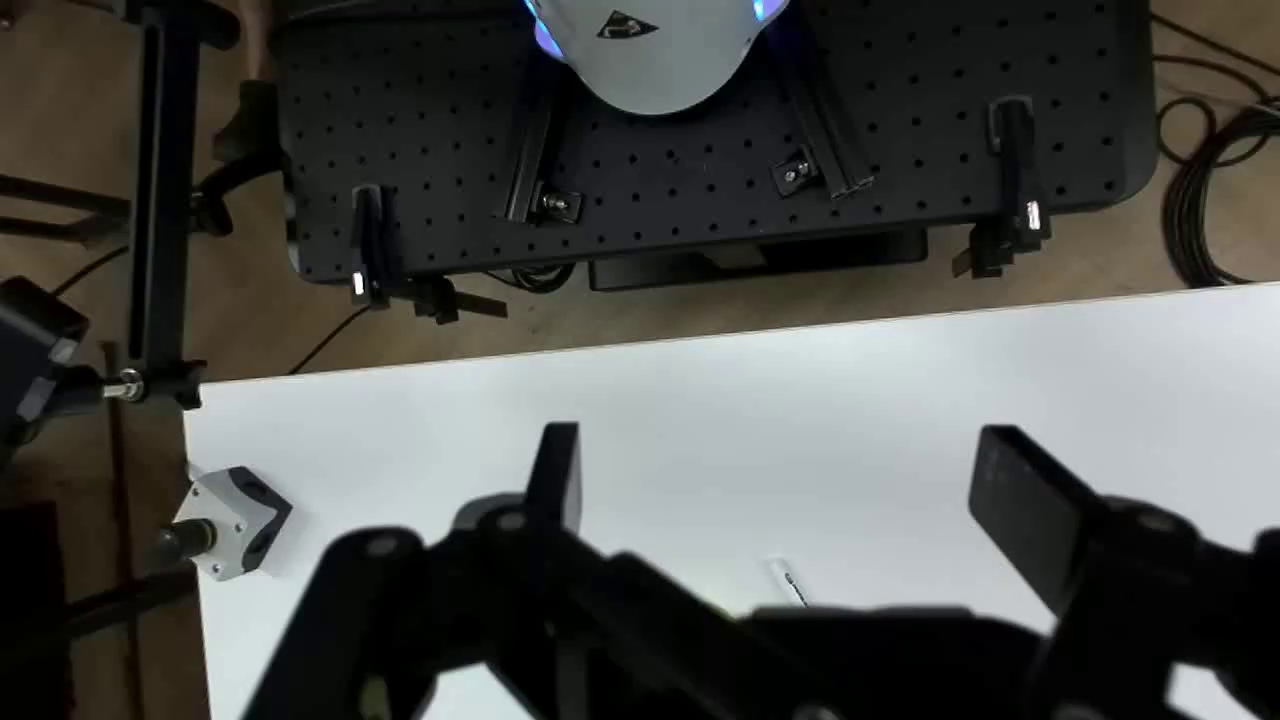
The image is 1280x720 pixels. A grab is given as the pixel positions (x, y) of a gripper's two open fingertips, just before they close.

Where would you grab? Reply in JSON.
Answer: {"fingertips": [[340, 260], [408, 259]]}

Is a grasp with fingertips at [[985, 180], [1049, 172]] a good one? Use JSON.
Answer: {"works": true}

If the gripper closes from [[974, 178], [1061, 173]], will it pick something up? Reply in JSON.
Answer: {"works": true}

